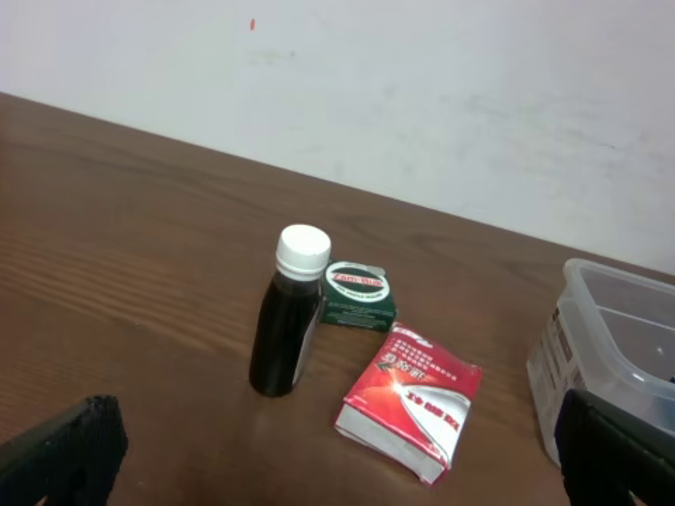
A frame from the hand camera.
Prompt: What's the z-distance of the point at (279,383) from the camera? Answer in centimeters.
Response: approx. 29.2 centimeters

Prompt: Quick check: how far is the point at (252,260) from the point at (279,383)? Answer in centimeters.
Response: approx. 16.3 centimeters

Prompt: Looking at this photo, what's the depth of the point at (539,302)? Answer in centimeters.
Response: approx. 48.6 centimeters

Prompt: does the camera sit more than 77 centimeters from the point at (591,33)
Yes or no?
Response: no

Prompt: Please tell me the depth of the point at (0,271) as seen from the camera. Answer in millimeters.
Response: approx. 338 millimeters

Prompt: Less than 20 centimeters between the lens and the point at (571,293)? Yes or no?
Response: no

